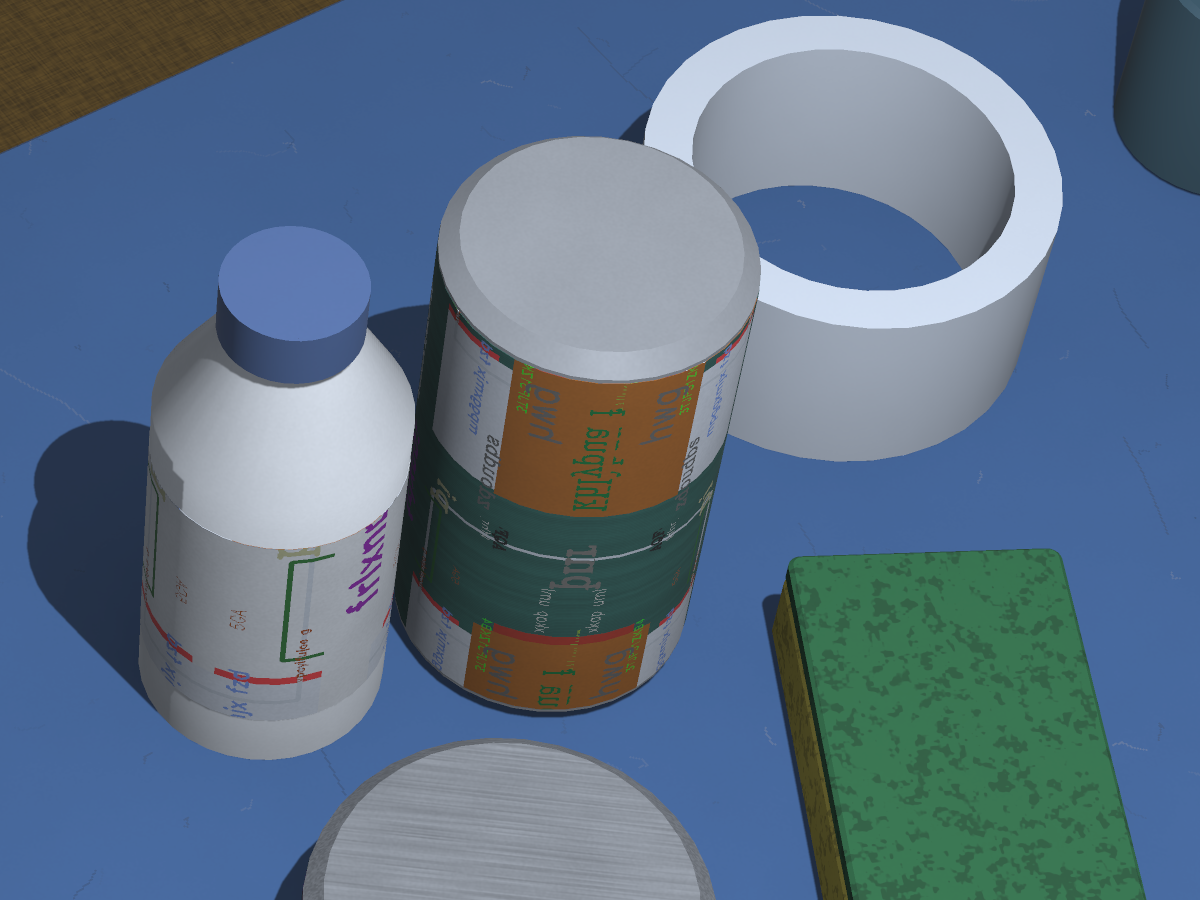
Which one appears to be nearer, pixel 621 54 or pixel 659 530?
pixel 659 530

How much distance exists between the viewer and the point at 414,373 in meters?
0.96

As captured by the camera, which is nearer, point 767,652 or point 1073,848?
point 1073,848

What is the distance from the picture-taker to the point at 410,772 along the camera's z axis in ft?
2.77

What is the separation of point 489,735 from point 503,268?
0.13 metres

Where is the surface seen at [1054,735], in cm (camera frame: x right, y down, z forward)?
(9.8, 6.1, 88.0)

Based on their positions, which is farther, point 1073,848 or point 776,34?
point 776,34

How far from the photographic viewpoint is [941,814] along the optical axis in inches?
34.00

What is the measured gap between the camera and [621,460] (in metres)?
0.83

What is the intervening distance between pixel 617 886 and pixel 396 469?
9.6 centimetres

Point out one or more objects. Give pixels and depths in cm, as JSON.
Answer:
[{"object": "bottle", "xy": [274, 504], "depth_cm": 81.6}]

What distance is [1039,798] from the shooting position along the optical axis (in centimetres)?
86.9

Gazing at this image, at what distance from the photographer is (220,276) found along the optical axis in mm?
802

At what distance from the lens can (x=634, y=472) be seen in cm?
83.4

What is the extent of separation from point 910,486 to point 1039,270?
0.06m

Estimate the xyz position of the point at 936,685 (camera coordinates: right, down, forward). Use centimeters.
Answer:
(7.3, 5.1, 88.5)

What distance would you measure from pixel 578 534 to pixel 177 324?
0.504 ft

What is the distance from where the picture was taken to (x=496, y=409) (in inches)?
32.47
